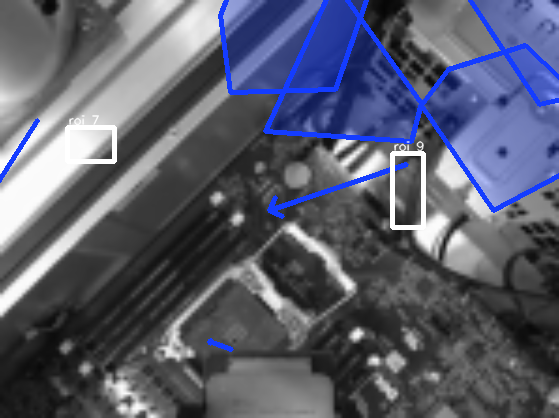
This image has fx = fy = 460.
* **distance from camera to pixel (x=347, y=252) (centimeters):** 33.9
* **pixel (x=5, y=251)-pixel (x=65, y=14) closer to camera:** pixel (x=5, y=251)
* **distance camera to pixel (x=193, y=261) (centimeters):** 32.9
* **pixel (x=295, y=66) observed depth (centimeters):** 27.7
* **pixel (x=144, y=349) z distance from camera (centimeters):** 31.9
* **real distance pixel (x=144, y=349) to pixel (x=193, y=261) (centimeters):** 7.3
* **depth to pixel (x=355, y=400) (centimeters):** 32.3
